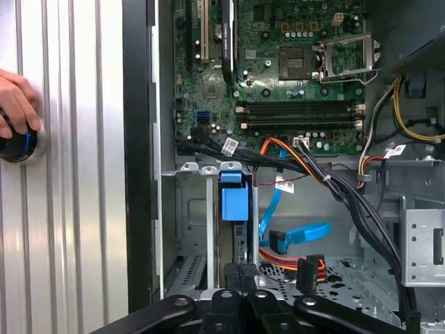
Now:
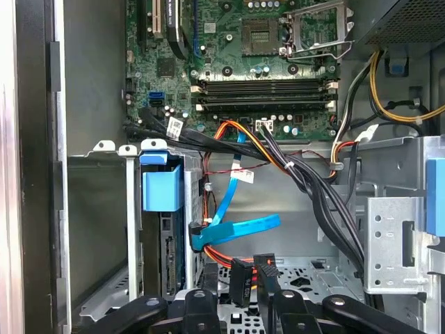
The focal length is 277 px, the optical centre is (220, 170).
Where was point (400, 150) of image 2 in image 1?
[427, 169]
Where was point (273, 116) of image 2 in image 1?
[308, 133]
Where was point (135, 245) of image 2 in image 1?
[213, 247]
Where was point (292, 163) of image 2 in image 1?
[329, 177]
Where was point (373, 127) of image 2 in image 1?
[400, 147]
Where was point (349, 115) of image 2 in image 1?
[374, 133]
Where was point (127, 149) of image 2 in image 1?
[208, 169]
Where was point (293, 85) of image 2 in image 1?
[324, 106]
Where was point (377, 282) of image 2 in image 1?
[413, 277]
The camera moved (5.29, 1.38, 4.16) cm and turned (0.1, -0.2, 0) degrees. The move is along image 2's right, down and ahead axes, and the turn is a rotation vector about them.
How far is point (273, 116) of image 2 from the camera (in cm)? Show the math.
Match in image 1: (308, 133)
Lens distortion: small
With the camera's turn undone = (308, 133) rotated by (-0.1, 0.2, 0) degrees = (309, 133)
Disparity in x = 309 - 273 = 36 px
Pixels from centre = 309 - 220 = 89 px
Depth = (focal length · move right - pixels from centre · move ahead) / disparity = (277 · 5.29 - 89 · 4.16) / 36 = (1465.33 - 370.24) / 36 = 1095.09 / 36 = 30.4 cm
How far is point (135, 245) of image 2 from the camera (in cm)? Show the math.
Match in image 1: (213, 247)
Lens distortion: small
With the camera's turn undone = (213, 247) rotated by (-0.1, 0.2, 0) degrees = (214, 248)
Disparity in x = 214 - 135 = 79 px
Pixels from centre = 214 - 220 = -6 px
Depth = (focal length · move right - pixels from centre · move ahead) / disparity = (277 · 5.29 - (-6) · 4.16) / 79 = (1465.33 - (-24.96)) / 79 = 1490.29 / 79 = 18.9 cm
